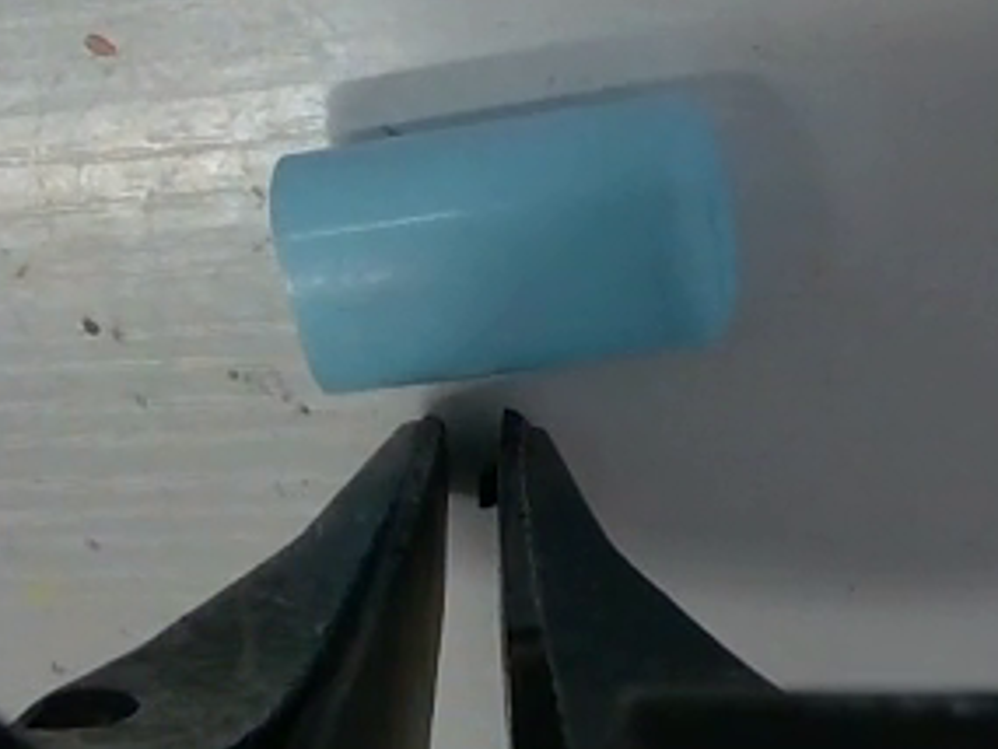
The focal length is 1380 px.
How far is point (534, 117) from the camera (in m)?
0.129
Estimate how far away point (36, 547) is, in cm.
16.3
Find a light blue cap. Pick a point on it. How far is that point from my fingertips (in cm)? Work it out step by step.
Where the fingertips would meet: pixel (469, 462), depth ≈ 14.9 cm
Light blue cap: pixel (555, 236), depth ≈ 12.6 cm
Forward = object depth - fingertip depth = 12.6 - 14.9 = -2.3 cm
Right of the fingertips ≈ 0.9 cm
Down from the fingertips ≈ -2.3 cm
Straight-line distance = √(forward² + right² + down²) = √((-2.3)² + 0.9² + (-2.3)²) = 3.4 cm
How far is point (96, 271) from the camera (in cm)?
14.6
